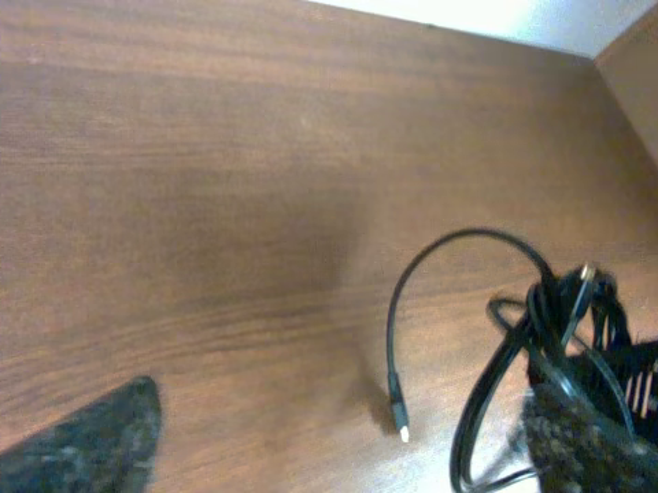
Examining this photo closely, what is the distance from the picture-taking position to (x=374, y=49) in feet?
1.900

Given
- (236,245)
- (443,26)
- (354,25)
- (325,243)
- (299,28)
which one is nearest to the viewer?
(236,245)

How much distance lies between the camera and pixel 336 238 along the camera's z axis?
0.424 metres

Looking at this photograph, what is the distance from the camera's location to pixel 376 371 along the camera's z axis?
1.245 ft

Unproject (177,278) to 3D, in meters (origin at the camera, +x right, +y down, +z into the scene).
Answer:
(-0.116, 0.025, 0.348)

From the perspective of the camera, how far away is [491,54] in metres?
0.705

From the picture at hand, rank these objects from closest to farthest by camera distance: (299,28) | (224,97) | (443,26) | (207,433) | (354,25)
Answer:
(207,433), (224,97), (299,28), (354,25), (443,26)

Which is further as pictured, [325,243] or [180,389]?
[325,243]

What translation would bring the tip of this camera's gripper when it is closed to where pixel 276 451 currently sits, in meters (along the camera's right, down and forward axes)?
(-0.042, 0.114, 0.227)

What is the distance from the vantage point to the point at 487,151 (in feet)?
1.915

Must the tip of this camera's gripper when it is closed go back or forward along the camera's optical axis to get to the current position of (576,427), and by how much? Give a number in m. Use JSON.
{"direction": "back", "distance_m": 0.019}

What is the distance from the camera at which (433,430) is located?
1.236 ft

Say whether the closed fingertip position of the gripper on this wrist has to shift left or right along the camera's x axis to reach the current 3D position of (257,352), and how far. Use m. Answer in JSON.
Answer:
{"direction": "left", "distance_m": 0.059}

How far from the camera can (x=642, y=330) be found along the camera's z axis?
1.813 feet

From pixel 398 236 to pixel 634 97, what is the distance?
68.5cm

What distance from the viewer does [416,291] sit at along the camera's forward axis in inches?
17.08

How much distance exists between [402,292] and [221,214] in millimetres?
182

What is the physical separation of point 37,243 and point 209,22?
296 millimetres

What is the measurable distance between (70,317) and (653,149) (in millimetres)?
947

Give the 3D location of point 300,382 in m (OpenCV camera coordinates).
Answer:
(-0.022, 0.107, 0.350)

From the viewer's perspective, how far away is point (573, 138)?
0.696 meters

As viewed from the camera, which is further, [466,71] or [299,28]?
[466,71]

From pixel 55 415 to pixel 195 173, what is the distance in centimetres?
21.0

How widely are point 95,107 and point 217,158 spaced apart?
10.6cm

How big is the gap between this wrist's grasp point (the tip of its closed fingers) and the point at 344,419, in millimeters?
276

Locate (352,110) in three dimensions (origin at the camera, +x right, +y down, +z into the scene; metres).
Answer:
(0.028, -0.157, 0.512)

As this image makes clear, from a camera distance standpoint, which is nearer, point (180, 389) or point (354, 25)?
point (180, 389)
